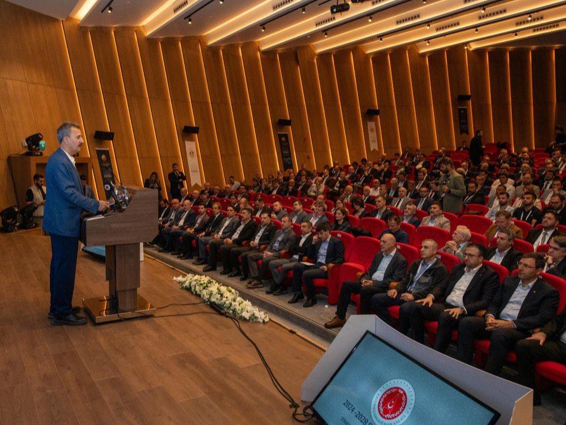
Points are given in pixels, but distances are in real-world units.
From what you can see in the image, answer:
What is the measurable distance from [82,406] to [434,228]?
4202 mm

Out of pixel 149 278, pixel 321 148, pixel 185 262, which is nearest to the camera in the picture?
pixel 149 278

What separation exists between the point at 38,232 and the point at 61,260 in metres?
5.96

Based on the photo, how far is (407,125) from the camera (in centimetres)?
1807

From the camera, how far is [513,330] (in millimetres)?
3403

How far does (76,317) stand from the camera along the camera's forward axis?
3.79m

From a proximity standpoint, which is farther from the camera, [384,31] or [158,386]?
[384,31]

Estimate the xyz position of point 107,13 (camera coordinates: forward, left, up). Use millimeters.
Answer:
(10691, 3796, 4293)

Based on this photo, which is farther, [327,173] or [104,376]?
[327,173]

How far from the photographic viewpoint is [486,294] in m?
3.86

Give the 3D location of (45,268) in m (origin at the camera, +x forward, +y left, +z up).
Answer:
(5.86, 2.82, -0.67)

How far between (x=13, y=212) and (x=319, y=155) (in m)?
9.72

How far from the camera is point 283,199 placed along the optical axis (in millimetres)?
9453

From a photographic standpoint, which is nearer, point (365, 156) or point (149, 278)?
point (149, 278)

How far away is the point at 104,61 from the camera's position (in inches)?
461

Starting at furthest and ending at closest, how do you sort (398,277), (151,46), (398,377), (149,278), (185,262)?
(151,46), (185,262), (149,278), (398,277), (398,377)

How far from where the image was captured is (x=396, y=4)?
11.4 meters

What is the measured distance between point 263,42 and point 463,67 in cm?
798

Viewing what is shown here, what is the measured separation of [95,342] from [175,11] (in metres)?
9.00

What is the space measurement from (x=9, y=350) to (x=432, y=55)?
58.6 ft

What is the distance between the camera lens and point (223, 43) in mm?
14131

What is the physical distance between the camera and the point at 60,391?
2.74 metres

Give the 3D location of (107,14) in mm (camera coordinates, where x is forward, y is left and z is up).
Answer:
(10806, 3823, 4310)
